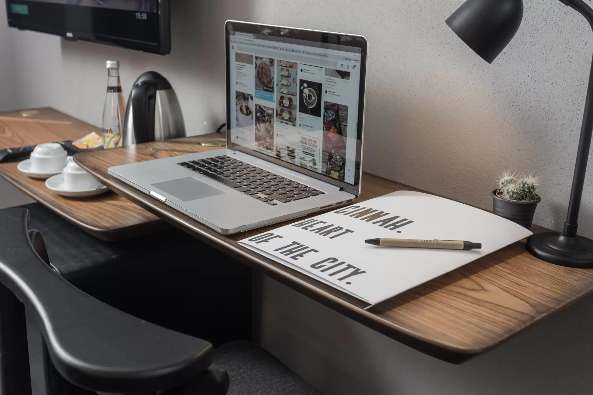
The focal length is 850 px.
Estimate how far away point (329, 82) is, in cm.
132.5
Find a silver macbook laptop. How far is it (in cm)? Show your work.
Pixel: (272, 133)
Endpoints: (190, 216), (364, 38)
Span in the image = √((364 - 190)² + (216 - 38)²) = 249 px
Real span ≈ 40.6 cm
Distance = focal length × real span / span in the image = 850 × 40.6 / 249 = 138.6 cm
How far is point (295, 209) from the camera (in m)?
1.280
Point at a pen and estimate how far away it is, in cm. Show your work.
Pixel: (425, 243)
Endpoints: (364, 241), (481, 245)
Span in the image = √((481 - 364)² + (245 - 241)²) = 117 px
Real span ≈ 15.6 cm
Distance = focal length × real span / span in the image = 850 × 15.6 / 117 = 113.3 cm
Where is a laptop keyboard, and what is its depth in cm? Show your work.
Pixel: (252, 180)
Endpoints: (177, 163), (322, 194)
Span in the image = √((322 - 177)² + (194 - 163)²) = 148 px
Real span ≈ 24.5 cm
Distance = focal length × real span / span in the image = 850 × 24.5 / 148 = 140.7 cm
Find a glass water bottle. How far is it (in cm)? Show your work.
Pixel: (113, 108)
Endpoints: (112, 147), (114, 60)
Span in the image = √((114 - 112)² + (147 - 60)²) = 87 px
Real span ≈ 19.0 cm
Distance = focal length × real span / span in the image = 850 × 19.0 / 87 = 185.6 cm
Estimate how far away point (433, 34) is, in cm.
137.2
